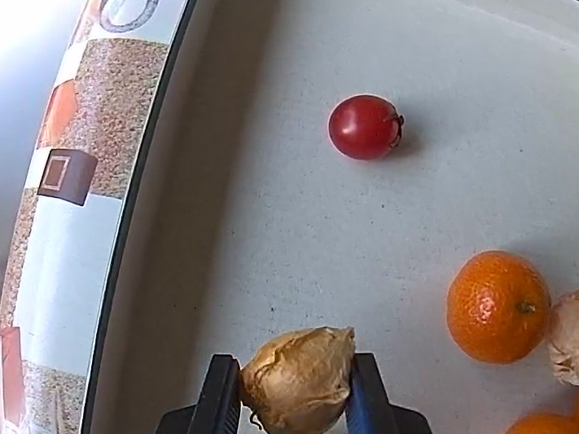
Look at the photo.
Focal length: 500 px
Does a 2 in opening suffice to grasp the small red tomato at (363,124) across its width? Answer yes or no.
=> Yes.
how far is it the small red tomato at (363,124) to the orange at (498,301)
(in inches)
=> Around 2.8 in.
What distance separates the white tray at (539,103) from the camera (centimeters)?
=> It's about 19.0 cm away.
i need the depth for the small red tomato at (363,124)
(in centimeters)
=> 16.1 cm, roughly.
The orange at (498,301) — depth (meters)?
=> About 0.145 m.
